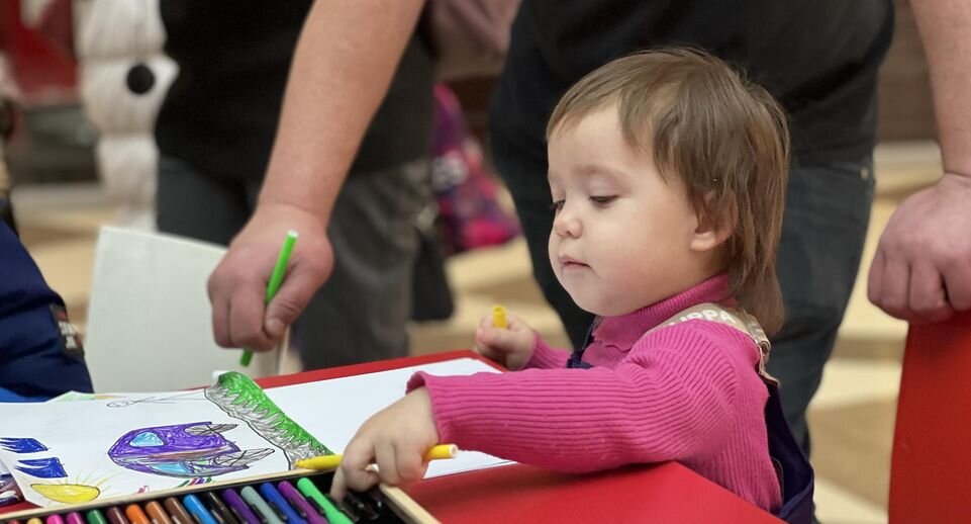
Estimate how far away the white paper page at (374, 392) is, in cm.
223.0
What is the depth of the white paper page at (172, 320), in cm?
269.8
